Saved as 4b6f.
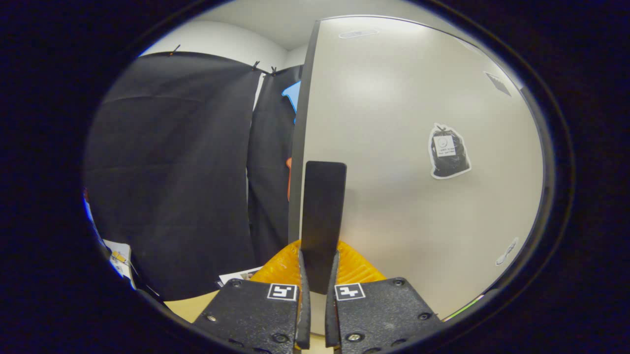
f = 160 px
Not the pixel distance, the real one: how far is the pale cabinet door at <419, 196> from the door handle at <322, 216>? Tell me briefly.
Straight line: 10 centimeters.
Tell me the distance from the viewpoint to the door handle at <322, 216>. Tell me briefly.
Approximately 13 centimeters.
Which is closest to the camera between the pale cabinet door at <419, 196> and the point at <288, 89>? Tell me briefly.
Pretty sure it's the pale cabinet door at <419, 196>.
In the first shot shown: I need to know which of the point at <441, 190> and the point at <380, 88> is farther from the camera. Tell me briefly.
The point at <380, 88> is the farther one.
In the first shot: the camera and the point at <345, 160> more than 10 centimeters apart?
yep
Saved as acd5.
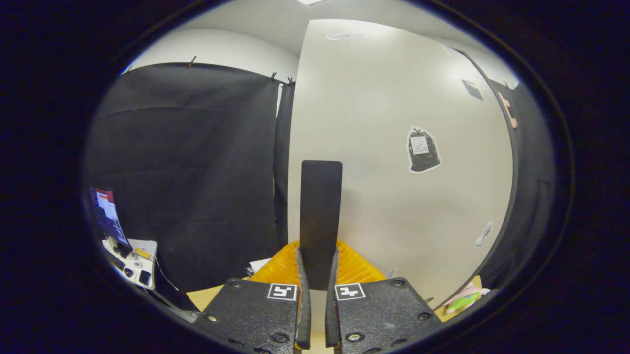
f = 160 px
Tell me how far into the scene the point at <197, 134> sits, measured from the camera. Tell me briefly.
That's 43 centimeters.
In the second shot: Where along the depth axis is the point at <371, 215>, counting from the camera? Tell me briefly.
I'd say 15 centimeters.
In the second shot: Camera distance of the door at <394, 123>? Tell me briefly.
Approximately 14 centimeters.
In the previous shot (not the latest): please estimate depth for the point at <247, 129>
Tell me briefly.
Roughly 60 centimeters from the viewpoint.
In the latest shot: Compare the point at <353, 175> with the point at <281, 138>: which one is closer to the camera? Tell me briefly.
the point at <353, 175>
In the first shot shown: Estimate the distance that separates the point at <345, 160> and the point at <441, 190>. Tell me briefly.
approx 11 centimeters
